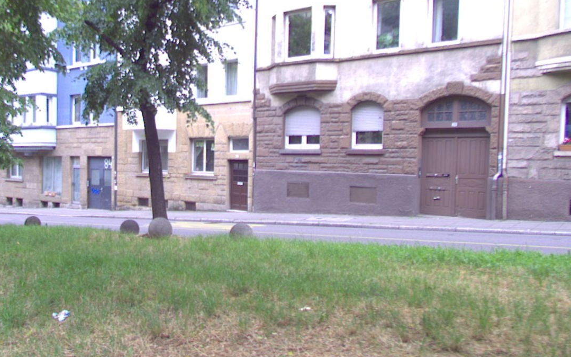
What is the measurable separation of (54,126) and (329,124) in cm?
1721

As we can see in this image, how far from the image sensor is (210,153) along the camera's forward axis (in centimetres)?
2586

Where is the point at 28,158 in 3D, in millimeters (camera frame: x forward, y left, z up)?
(30200, 15628, 1219)

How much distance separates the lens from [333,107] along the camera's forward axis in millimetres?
19791

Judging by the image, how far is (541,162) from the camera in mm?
16576

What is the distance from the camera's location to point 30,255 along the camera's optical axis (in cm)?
778

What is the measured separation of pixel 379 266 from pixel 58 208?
26443 millimetres

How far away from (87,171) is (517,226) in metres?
20.7

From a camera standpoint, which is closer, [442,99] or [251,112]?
[442,99]

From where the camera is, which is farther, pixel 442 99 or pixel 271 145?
pixel 271 145

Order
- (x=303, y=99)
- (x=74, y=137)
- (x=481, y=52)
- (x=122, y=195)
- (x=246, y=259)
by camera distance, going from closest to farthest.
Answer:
(x=246, y=259) < (x=481, y=52) < (x=303, y=99) < (x=122, y=195) < (x=74, y=137)

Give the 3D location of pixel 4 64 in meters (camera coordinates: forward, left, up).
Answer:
(5.59, 3.19, 1.27)

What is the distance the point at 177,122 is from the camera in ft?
77.7

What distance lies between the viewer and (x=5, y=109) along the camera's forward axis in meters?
14.8

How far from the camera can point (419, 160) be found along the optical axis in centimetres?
1843

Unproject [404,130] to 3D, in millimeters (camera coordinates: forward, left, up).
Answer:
(18511, -3826, 1545)

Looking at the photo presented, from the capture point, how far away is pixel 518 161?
16848 millimetres

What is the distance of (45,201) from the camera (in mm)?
29292

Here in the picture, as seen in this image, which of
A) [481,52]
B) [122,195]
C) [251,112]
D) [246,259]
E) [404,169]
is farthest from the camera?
[122,195]

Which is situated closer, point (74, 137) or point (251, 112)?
point (251, 112)

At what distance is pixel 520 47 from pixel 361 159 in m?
5.67

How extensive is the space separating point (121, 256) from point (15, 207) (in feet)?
91.9

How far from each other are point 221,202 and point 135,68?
12862mm
